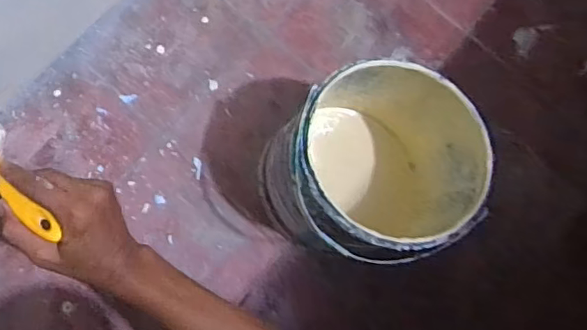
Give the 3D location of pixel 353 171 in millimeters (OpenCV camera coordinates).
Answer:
(66, 6, 707)

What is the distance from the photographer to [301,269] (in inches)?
27.07

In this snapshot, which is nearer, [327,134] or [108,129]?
[108,129]

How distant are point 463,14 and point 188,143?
425 millimetres

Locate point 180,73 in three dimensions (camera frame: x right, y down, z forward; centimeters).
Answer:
(-14.5, -11.8, 69.0)

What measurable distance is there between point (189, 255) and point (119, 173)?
0.130 meters

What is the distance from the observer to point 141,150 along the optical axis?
2.160 feet

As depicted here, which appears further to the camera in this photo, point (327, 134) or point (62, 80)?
point (327, 134)

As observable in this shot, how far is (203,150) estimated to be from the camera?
692mm

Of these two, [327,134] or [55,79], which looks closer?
[55,79]

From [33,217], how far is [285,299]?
347 millimetres

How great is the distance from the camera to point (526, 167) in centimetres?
83.5

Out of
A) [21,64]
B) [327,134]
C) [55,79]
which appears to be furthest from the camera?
[327,134]

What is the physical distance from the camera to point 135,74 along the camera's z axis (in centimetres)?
67.3

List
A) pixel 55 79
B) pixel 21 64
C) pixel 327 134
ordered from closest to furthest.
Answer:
1. pixel 21 64
2. pixel 55 79
3. pixel 327 134

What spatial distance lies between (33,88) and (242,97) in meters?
0.268

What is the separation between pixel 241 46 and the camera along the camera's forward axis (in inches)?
28.60

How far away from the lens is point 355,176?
0.707m

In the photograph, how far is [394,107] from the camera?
0.696m

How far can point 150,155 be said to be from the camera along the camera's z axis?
65.9 centimetres

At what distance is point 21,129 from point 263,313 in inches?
14.47

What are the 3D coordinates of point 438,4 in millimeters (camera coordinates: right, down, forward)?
(191, -224, 812)

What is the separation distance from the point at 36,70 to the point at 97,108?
0.088 metres
